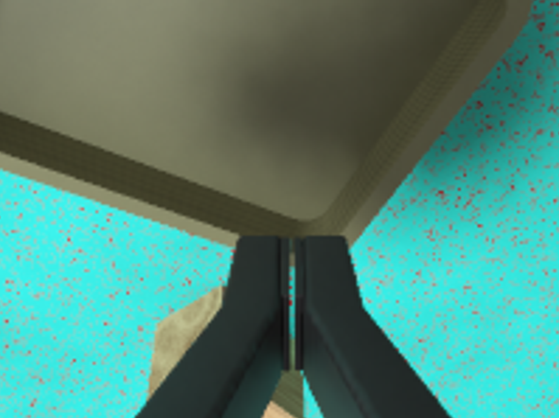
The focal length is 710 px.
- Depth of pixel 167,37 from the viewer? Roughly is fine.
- About 0.20 m from the camera.
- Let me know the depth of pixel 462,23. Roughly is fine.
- About 0.20 m from the camera.
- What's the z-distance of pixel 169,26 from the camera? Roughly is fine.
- Its depth is about 0.20 m.
